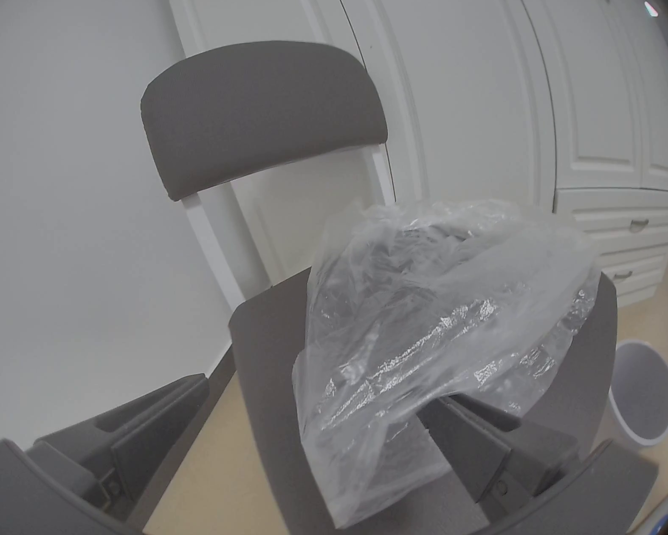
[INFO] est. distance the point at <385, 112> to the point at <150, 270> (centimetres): 68.1
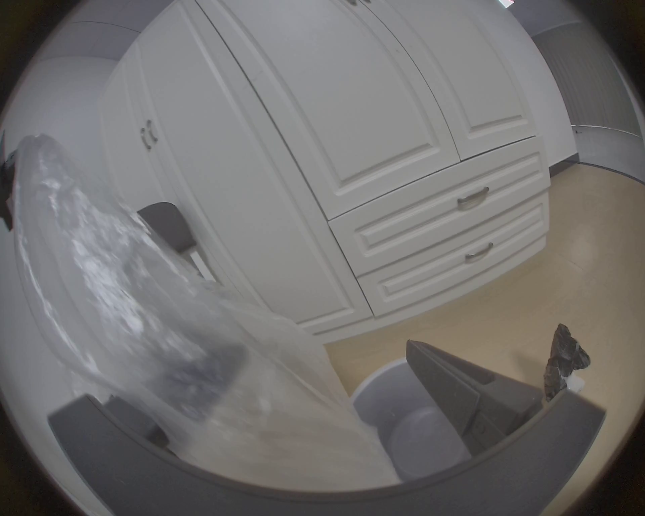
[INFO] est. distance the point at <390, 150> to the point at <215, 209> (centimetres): 51.6
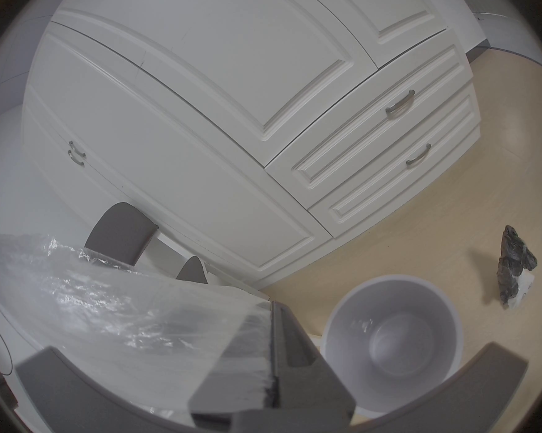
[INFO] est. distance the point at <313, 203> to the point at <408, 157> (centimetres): 33.8
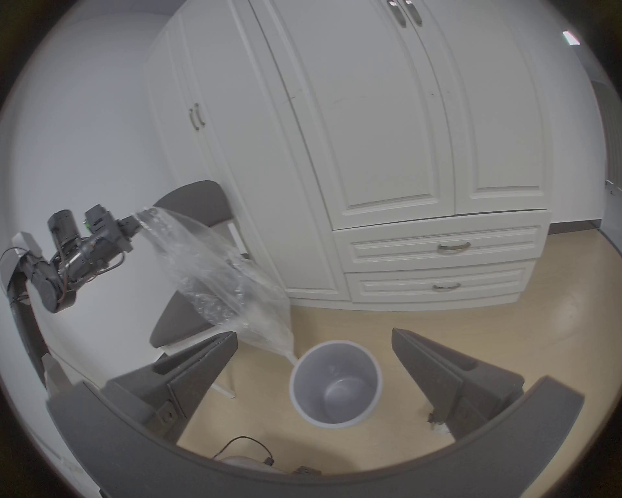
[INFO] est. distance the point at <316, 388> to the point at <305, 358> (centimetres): 16.8
